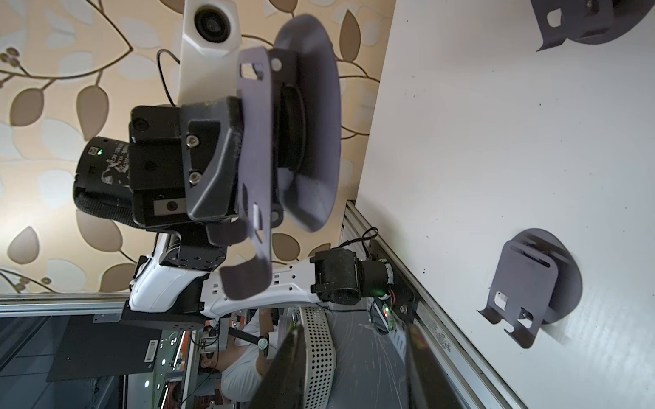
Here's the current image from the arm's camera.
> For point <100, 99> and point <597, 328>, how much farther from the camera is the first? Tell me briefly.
Roughly 41.9 centimetres.
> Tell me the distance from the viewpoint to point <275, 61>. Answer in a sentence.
Its depth is about 10.7 centimetres.
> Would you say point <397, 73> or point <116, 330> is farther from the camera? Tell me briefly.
Point <116, 330>.
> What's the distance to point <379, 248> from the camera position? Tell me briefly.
Somewhere near 60.6 centimetres.
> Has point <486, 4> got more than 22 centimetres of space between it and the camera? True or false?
true
